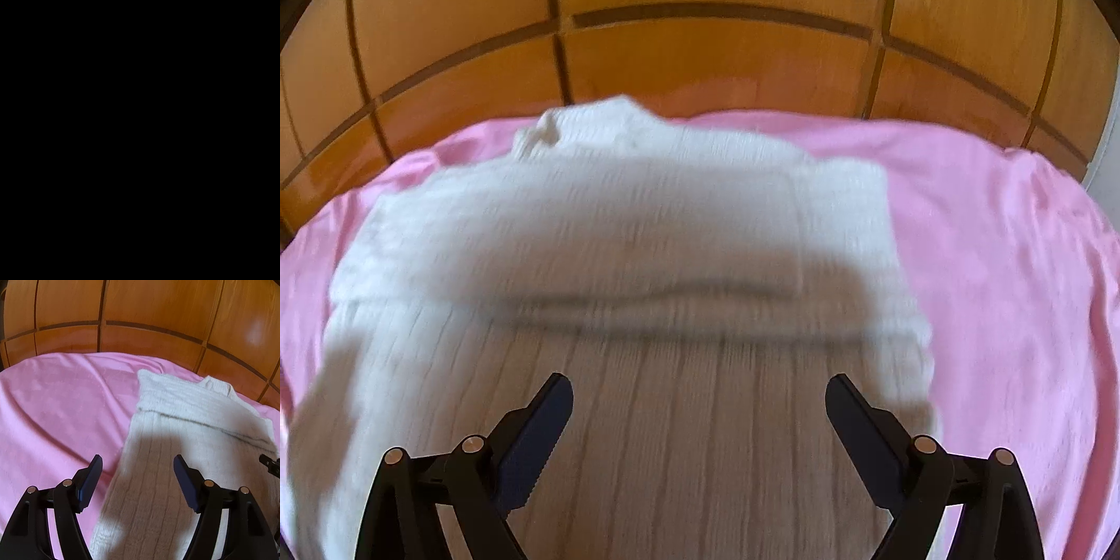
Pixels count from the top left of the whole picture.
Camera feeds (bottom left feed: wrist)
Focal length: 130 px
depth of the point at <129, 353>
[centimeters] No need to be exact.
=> 44 centimeters
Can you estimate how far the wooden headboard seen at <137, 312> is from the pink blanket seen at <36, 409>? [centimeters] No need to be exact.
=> 41 centimeters
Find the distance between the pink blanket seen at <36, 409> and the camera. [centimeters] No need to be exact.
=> 21 centimeters
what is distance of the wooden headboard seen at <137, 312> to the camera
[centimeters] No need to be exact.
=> 33 centimeters
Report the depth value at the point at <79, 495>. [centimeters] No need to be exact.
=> 6 centimeters
